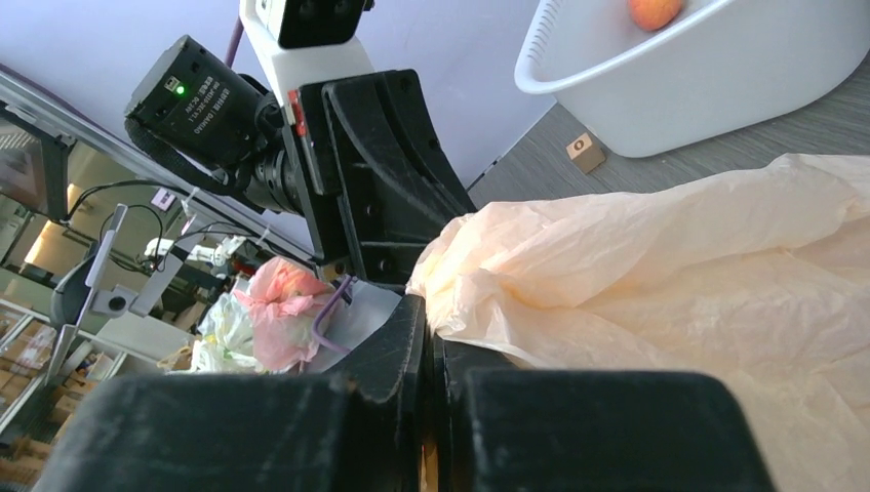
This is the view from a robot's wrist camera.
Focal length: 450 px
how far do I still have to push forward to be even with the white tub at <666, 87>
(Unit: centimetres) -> 25.4
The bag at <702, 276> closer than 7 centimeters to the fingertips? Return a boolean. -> False
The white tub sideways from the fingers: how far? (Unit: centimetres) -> right 19.3
